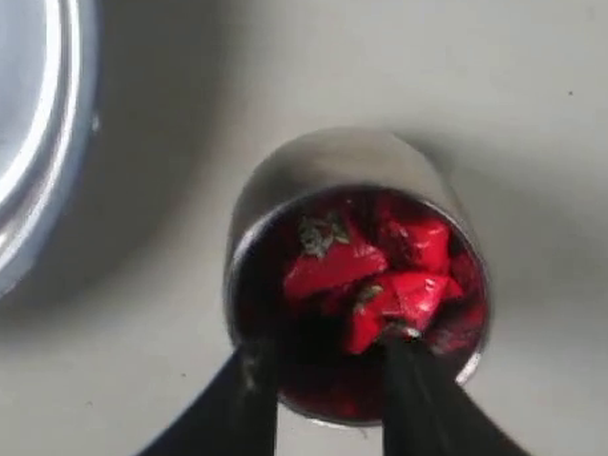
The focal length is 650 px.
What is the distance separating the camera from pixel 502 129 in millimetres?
222

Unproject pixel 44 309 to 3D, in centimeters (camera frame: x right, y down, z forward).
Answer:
(-9.5, 3.0, 24.8)

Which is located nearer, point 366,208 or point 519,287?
point 366,208

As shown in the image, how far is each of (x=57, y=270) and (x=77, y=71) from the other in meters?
0.088

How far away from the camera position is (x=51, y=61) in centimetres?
21.5

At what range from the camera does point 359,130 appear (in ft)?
0.663

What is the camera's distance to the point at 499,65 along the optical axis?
21.5 centimetres

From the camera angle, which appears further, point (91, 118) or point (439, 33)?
point (439, 33)

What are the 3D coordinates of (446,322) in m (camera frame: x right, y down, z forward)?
(0.038, 0.025, 0.176)

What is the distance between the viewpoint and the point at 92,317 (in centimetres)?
24.9

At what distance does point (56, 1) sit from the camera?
0.684 feet

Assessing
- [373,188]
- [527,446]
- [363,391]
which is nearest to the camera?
[373,188]

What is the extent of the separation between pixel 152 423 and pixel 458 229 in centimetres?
16.2

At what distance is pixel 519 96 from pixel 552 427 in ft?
0.434

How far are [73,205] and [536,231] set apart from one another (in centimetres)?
16.4

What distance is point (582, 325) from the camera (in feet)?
0.802

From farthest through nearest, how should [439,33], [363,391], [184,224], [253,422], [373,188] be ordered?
[184,224] → [439,33] → [363,391] → [373,188] → [253,422]

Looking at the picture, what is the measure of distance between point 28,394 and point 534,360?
0.194 metres

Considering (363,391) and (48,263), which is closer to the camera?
(363,391)

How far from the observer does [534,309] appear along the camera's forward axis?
0.243 meters

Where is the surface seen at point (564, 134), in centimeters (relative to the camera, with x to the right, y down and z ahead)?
(9.0, -3.2, 22.2)

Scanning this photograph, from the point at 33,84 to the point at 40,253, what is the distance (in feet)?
0.187

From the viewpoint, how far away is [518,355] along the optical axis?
249 mm
